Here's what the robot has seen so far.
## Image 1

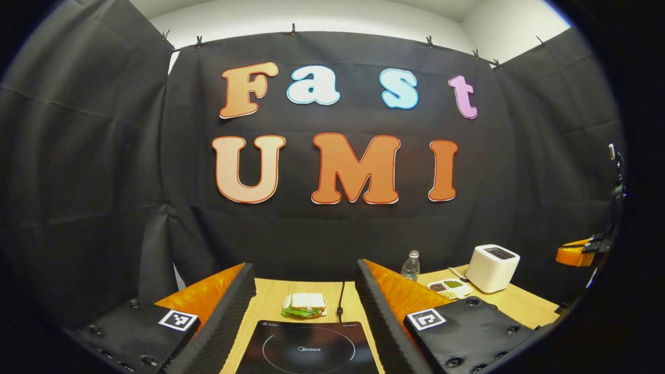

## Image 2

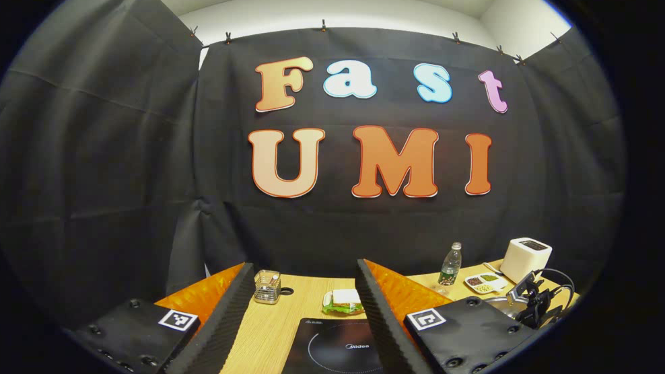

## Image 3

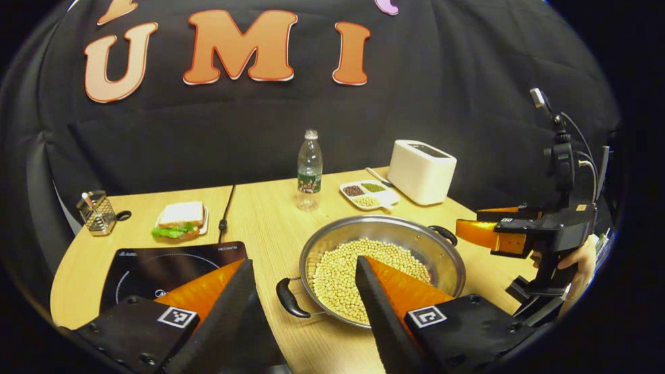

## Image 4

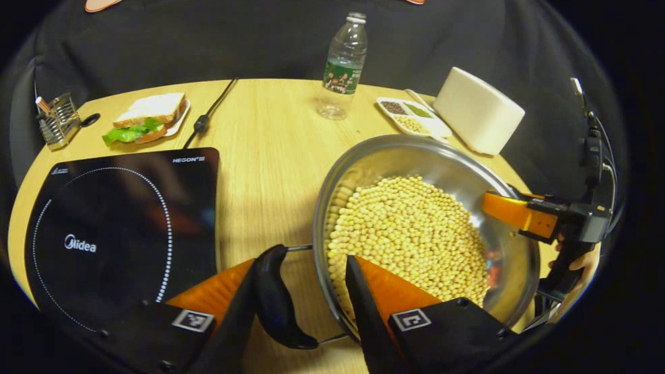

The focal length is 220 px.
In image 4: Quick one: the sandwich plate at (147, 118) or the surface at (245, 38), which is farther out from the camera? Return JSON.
{"answer": "surface at (245, 38)"}
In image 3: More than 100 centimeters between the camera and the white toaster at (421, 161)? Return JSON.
{"answer": false}
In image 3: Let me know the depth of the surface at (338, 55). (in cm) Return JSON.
{"answer_cm": 65.3}
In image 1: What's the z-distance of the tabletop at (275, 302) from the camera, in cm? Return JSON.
{"answer_cm": 58.6}
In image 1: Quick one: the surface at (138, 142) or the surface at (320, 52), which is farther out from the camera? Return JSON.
{"answer": "surface at (320, 52)"}
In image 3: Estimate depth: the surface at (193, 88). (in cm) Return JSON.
{"answer_cm": 49.1}
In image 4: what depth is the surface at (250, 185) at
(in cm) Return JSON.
{"answer_cm": 21.0}
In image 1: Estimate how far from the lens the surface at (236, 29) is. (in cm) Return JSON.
{"answer_cm": 90.7}
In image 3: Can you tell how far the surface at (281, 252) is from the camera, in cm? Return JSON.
{"answer_cm": 38.1}
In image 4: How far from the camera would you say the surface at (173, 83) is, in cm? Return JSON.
{"answer_cm": 38.6}
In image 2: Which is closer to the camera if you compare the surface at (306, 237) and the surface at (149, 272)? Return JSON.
{"answer": "surface at (149, 272)"}
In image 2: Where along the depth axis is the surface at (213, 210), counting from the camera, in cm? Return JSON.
{"answer_cm": 87.0}
